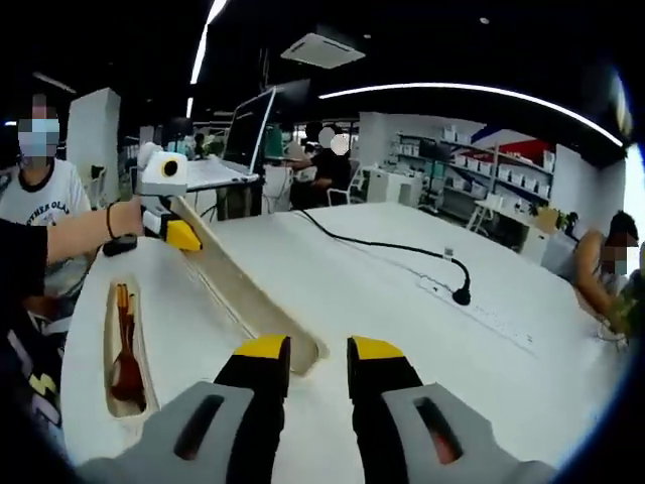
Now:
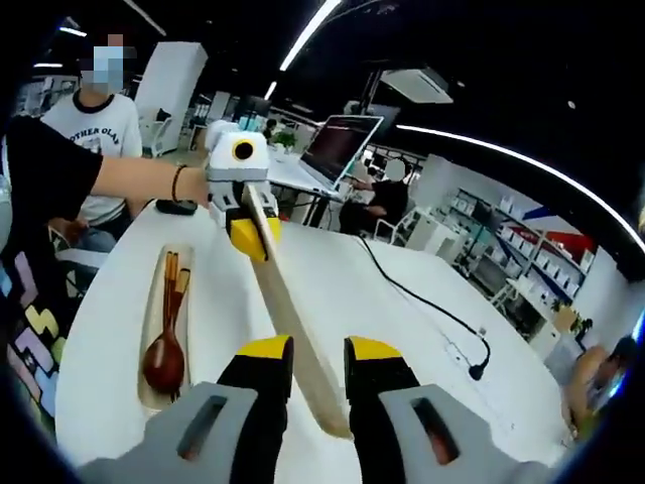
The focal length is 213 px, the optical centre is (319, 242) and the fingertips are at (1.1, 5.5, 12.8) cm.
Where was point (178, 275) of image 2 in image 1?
[129, 301]
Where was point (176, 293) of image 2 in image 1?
[128, 316]
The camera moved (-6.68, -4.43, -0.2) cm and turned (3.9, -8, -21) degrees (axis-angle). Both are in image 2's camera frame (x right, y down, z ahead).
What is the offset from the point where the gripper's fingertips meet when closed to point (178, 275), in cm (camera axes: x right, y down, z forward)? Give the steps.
In image 1: (129, 301)
Lens distortion: too large to triangulate
Estimated depth ≈ 24.0 cm
Right of the camera ≈ -19.1 cm
Down from the camera ≈ 4.5 cm
From the fingertips = (right, down, depth) - fingertips = (-19.1, 4.5, 24.0) - (1.1, 5.5, 12.8) = (-20.2, -1.0, 11.2) cm
Between the fingers? no
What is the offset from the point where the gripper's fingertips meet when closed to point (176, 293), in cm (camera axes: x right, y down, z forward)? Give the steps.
In image 1: (128, 316)
Lens distortion: too large to triangulate
Estimated depth ≈ 21.2 cm
Right of the camera ≈ -17.4 cm
Down from the camera ≈ 6.3 cm
From the fingertips = (right, down, depth) - fingertips = (-17.4, 6.3, 21.2) - (1.1, 5.5, 12.8) = (-18.5, 0.8, 8.4) cm
Between the fingers? no
